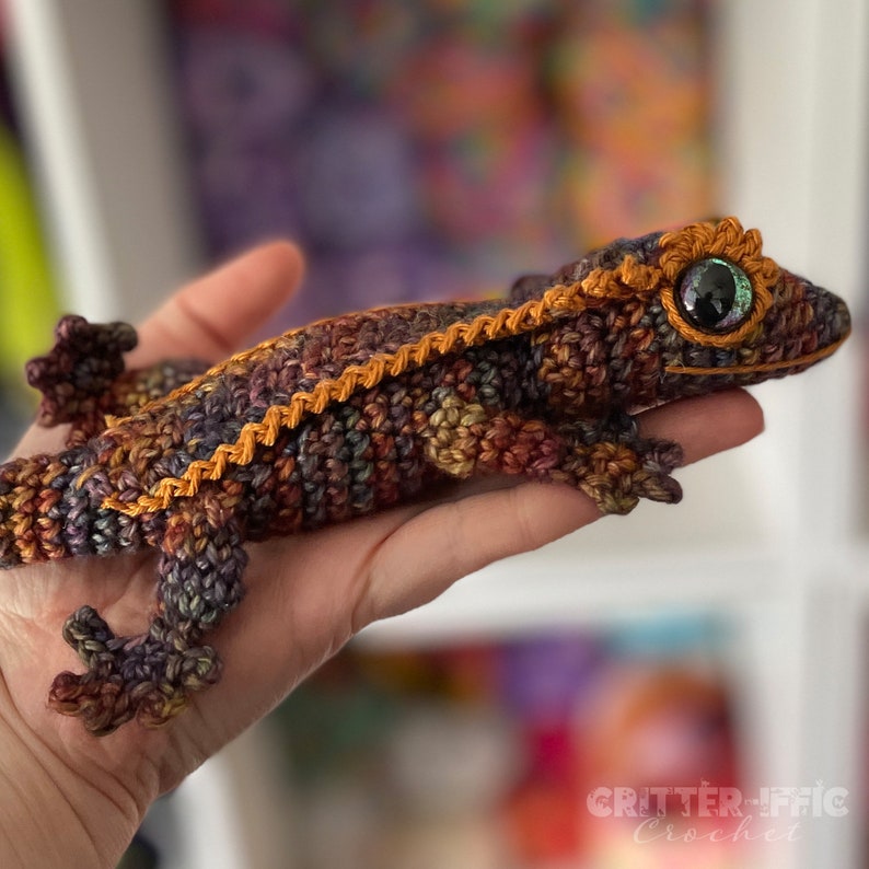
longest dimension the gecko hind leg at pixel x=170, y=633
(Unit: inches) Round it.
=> 2 inches
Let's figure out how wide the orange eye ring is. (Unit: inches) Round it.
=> 1 inch
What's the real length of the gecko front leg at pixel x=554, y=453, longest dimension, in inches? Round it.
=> 2 inches
